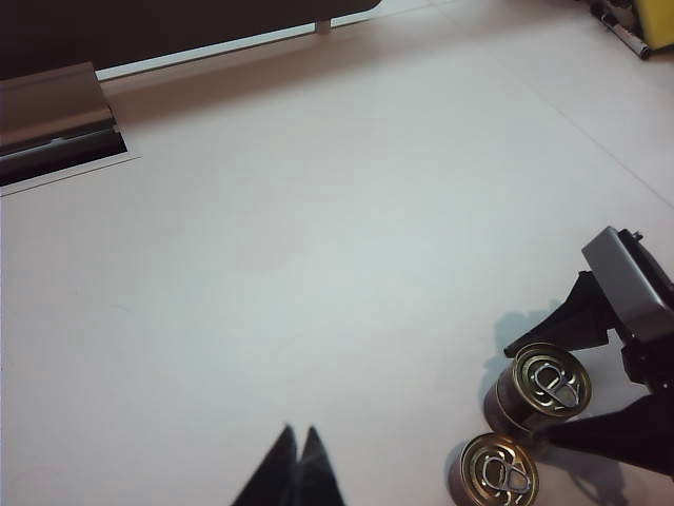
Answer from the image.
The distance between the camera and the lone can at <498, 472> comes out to 33 centimeters.
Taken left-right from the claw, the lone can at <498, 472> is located 11 centimeters to the right.
